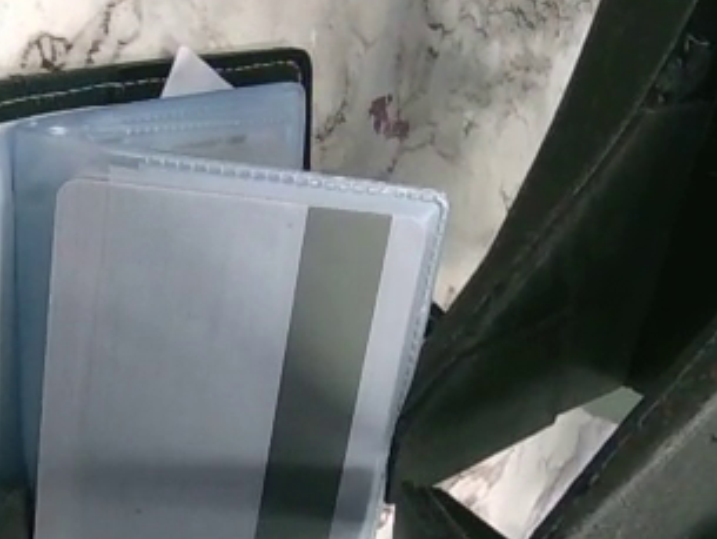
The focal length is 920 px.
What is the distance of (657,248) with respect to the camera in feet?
0.646

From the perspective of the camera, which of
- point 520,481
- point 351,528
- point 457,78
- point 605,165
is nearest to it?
point 351,528

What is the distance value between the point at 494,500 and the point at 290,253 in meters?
0.334

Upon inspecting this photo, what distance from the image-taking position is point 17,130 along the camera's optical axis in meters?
0.126

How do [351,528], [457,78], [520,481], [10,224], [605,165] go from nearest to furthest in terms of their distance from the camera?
[10,224], [351,528], [605,165], [457,78], [520,481]

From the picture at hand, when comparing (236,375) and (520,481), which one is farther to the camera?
(520,481)

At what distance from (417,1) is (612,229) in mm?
95

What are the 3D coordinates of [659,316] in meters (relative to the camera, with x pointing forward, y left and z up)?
(0.203, -0.063, -0.011)

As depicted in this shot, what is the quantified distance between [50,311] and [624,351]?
127 mm

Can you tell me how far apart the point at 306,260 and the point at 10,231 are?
4.1 centimetres

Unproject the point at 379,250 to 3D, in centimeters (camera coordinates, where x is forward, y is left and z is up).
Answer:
(13.5, -0.3, 0.2)

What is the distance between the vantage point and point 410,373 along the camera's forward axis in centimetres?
14.6

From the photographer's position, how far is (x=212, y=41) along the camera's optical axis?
0.565 ft

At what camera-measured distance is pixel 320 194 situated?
0.426ft

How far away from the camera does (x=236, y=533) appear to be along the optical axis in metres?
0.143

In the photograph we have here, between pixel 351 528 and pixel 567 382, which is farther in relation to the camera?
pixel 567 382

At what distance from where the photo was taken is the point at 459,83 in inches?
11.07

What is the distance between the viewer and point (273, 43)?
0.190 m

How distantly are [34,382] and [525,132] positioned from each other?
0.816 ft

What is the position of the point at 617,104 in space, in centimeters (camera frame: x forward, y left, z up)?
(17.5, -4.5, 2.9)

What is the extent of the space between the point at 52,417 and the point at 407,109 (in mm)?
151

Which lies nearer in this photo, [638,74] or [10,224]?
[10,224]

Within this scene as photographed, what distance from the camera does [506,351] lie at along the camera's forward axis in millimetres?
167
